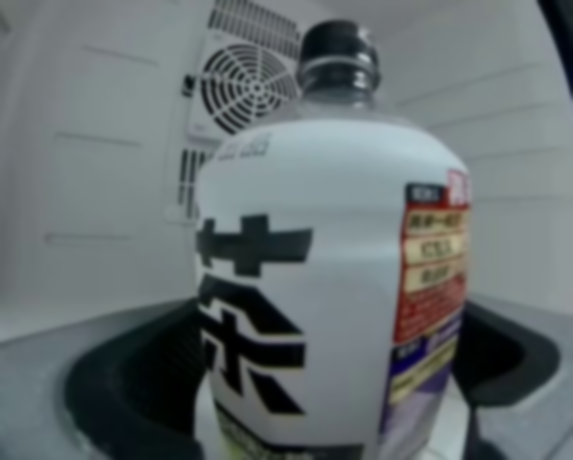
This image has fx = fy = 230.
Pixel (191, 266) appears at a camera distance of 6.3 in.
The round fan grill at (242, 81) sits 6.0 in from the camera.
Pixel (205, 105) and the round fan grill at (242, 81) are 1.4 in apart.
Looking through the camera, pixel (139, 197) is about 5.4 in away.
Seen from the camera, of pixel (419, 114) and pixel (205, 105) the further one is pixel (419, 114).
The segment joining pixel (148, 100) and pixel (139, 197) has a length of 2.5 in.
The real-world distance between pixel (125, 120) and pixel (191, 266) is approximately 4.2 in.
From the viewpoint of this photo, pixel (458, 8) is 5.0 in away.
